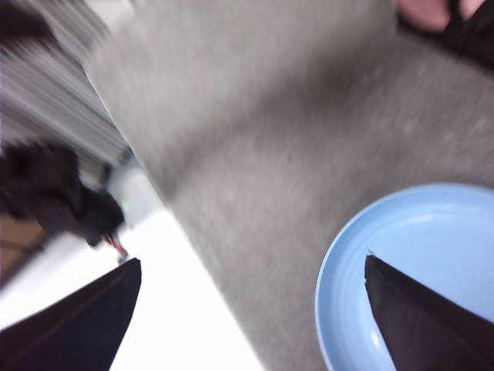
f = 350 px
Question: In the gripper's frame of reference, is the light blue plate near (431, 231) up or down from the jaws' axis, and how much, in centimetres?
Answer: 7.1cm down

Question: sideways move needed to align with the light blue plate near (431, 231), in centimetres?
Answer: 14.9cm right

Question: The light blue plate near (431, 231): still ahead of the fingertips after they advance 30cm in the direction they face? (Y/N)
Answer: N

